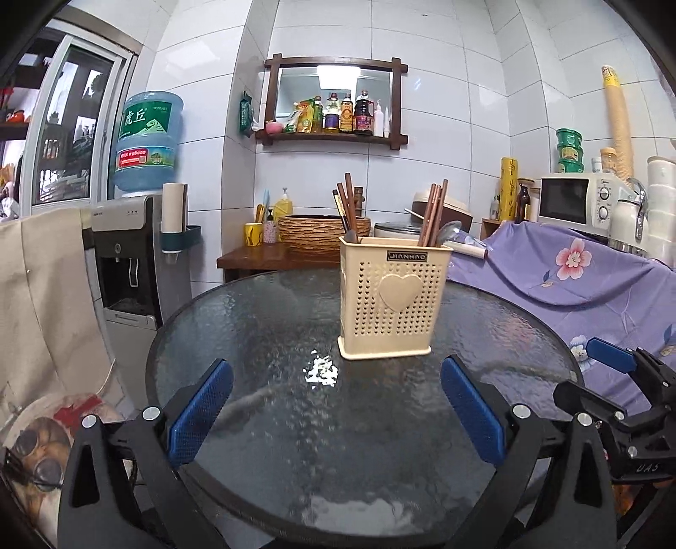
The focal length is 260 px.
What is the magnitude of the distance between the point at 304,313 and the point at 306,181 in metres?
0.976

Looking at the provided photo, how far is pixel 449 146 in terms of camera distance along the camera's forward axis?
1196 millimetres

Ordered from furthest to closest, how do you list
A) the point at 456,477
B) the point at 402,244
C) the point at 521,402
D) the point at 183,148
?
the point at 183,148, the point at 402,244, the point at 521,402, the point at 456,477

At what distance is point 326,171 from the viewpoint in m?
1.249

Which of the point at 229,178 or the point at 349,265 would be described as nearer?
the point at 349,265

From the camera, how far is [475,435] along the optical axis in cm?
7.2

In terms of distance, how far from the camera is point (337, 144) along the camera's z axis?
3.960ft

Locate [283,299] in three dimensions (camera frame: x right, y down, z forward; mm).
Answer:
(-116, 33, 547)

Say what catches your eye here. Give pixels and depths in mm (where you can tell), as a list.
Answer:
- round dark glass table (296, 422)
- water dispenser (140, 254)
- woven basin (323, 232): 916 mm
- cream perforated utensil holder (391, 298): 318 mm
- microwave (577, 201)
- purple flowered cloth (571, 270)

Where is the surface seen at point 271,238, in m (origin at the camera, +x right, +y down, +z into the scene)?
(-0.315, -0.217, 1.202)

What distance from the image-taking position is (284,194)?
1.238 metres

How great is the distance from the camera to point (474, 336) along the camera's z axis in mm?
411

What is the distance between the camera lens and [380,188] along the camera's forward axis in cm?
127.6

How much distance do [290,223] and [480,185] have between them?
110.7 centimetres

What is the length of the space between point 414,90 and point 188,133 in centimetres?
117.6

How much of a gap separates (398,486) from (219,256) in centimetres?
100.2

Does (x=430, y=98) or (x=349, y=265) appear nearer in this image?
(x=349, y=265)

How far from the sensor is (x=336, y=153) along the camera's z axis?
4.008 feet
